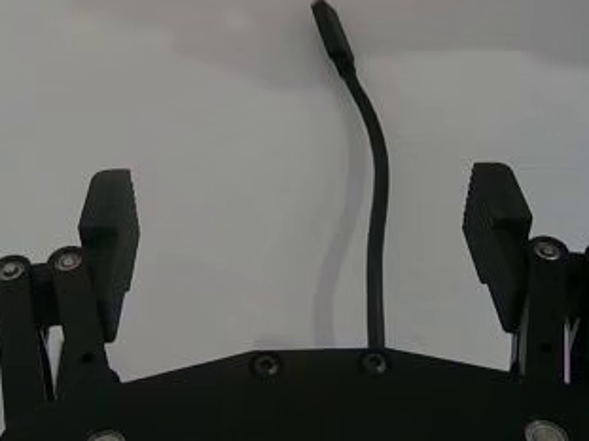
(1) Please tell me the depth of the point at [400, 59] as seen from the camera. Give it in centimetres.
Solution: 30.2 cm.
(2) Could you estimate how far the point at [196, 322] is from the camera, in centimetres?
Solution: 25.6 cm.
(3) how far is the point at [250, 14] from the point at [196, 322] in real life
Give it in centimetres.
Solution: 14.7 cm.
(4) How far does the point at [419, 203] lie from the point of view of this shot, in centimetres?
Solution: 26.5 cm.
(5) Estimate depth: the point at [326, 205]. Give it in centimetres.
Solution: 27.3 cm.
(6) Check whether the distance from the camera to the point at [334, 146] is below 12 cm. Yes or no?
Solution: No.
